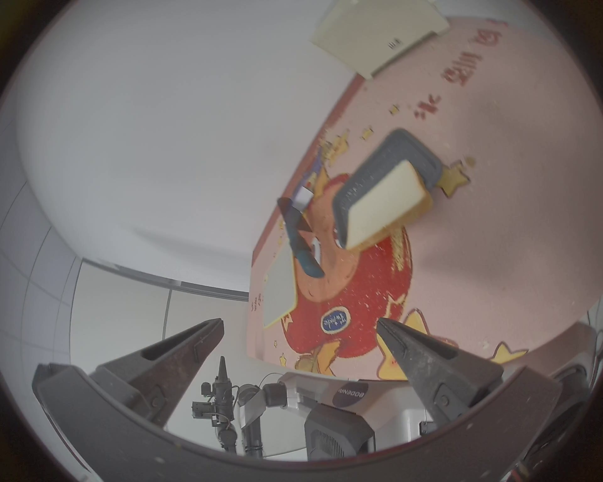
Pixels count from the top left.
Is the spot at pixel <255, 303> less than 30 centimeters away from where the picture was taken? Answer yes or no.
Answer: No
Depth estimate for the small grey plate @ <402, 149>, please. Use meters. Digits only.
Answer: 0.159
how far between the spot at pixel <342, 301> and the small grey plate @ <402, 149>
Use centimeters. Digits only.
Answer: 20.6
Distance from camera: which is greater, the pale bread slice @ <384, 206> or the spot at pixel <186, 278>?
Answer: spot at pixel <186, 278>
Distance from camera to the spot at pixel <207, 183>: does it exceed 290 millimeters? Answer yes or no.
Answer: Yes
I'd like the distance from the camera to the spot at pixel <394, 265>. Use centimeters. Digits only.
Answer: 15.4
